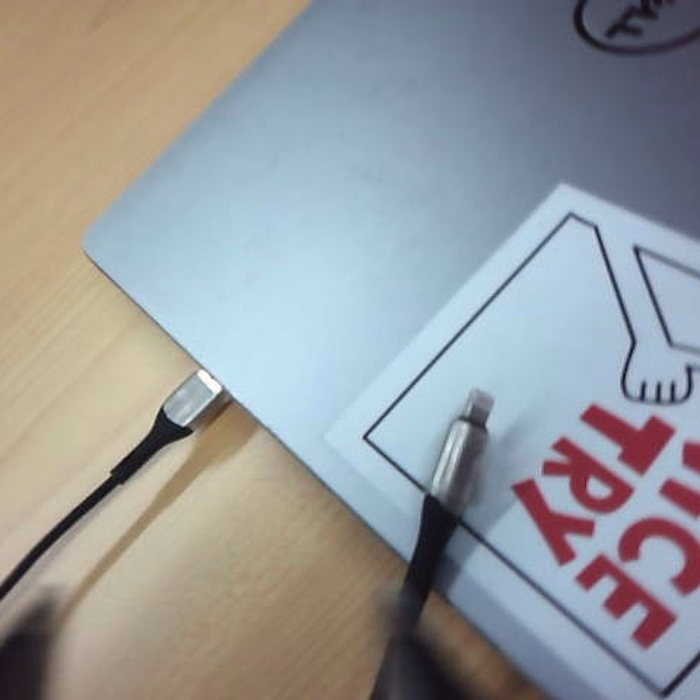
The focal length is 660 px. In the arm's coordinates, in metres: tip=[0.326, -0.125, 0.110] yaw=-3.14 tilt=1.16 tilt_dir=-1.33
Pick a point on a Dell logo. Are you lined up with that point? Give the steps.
Dell logo: at (613, 25)
Spot straight below the gripper: (394, 690)
Offset right in the image: about 0.088 m
Offset up in the image: about 0.165 m
Image right, in the arm's axes = (cos(yaw), sin(yaw)) = (cos(-3.14), sin(-3.14)) = (-1.000, -0.002)
Image up, in the arm's axes = (-sin(yaw), cos(yaw)) = (0.002, -1.000)
Move = offset right * image right + offset up * image up = 0.088 * (-1.000, -0.002) + 0.165 * (0.002, -1.000) = (-0.088, -0.165) m
Goal = tip + move = (0.326, -0.125) + (-0.088, -0.165) = (0.238, -0.290) m
Distance to move = sqrt((-0.088)^2 + (-0.165)^2) = 0.187 m
Lined up (within 0.02 m)? 0.187 >= 0.02, so no
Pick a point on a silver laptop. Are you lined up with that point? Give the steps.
Silver laptop: at (292, 241)
Spot straight below the gripper: (394, 690)
Offset right in the image: about -0.012 m
Offset up in the image: about 0.119 m
Image right, in the arm's axes = (cos(yaw), sin(yaw)) = (cos(-3.14), sin(-3.14)) = (-1.000, -0.002)
Image up, in the arm's axes = (-sin(yaw), cos(yaw)) = (0.002, -1.000)
Move = offset right * image right + offset up * image up = -0.012 * (-1.000, -0.002) + 0.119 * (0.002, -1.000) = (0.012, -0.119) m
Goal = tip + move = (0.326, -0.125) + (0.012, -0.119) = (0.338, -0.244) m
Distance to move = sqrt(0.012^2 + (-0.119)^2) = 0.120 m
Lined up (within 0.02 m)? 0.120 >= 0.02, so no
